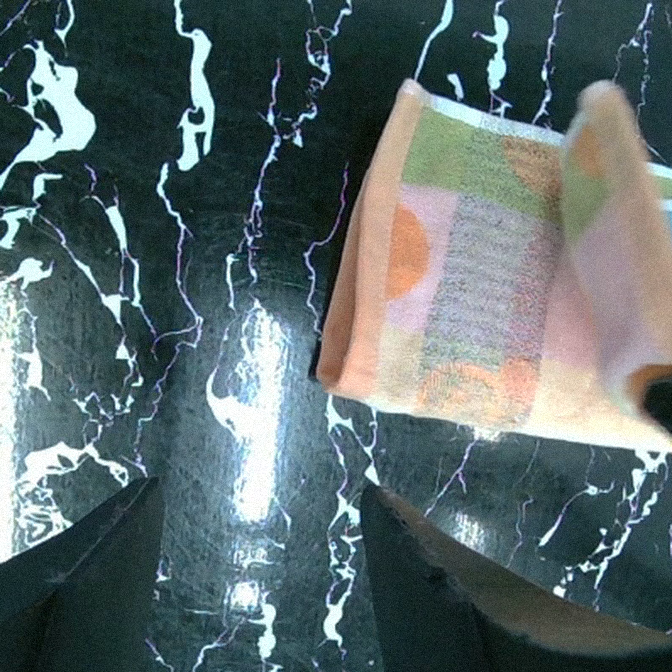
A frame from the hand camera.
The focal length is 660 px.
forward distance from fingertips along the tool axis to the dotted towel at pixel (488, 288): 147 millimeters
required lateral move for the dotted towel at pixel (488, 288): right
